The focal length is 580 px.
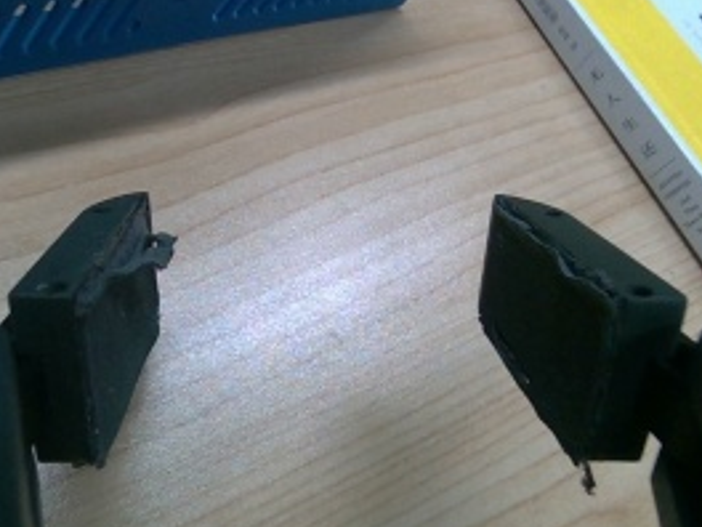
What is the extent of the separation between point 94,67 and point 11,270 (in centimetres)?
6.1

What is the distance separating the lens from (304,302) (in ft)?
0.420

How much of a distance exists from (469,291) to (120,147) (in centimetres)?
9.1

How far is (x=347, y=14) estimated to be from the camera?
183 mm

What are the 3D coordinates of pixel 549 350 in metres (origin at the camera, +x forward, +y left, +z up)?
(0.090, -0.029, -0.013)

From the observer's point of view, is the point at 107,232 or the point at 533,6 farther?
the point at 533,6

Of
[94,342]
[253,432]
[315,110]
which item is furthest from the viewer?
[315,110]

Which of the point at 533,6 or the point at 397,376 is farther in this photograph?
the point at 533,6

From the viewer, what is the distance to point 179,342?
114mm

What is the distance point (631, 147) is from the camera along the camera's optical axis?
19.1 centimetres

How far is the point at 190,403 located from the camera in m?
0.109

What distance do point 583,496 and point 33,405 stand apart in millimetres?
111

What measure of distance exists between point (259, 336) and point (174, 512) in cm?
3.7

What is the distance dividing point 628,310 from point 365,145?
0.096 metres

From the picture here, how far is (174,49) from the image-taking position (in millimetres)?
153

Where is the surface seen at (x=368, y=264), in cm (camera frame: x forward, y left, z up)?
(13.9, -0.4, 0.0)

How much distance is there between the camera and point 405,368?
0.422ft

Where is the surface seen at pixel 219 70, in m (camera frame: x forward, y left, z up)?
(0.155, 0.036, 0.053)

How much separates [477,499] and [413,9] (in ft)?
0.510

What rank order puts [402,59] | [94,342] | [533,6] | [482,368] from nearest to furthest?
1. [94,342]
2. [482,368]
3. [402,59]
4. [533,6]

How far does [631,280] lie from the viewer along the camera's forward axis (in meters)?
0.080

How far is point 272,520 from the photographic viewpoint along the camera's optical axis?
0.104 m
